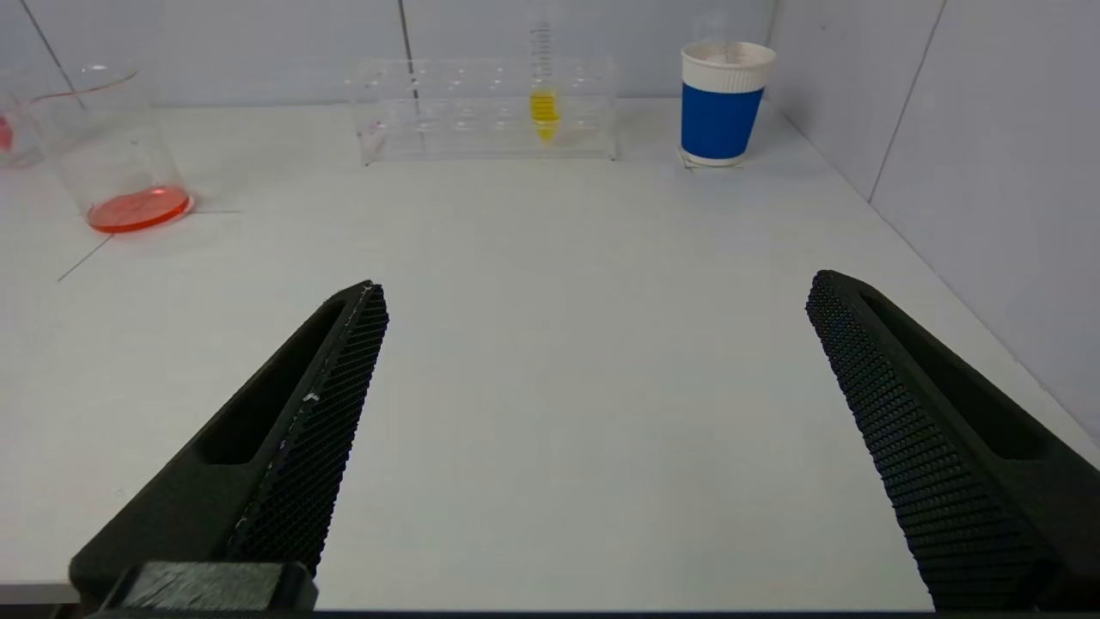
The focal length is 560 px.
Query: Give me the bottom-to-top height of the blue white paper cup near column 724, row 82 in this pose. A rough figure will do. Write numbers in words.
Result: nine centimetres
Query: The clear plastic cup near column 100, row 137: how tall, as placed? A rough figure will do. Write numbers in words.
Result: ten centimetres
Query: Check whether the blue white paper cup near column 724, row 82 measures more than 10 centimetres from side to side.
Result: no
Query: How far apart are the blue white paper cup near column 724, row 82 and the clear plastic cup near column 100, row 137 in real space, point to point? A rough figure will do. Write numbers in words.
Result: forty-seven centimetres
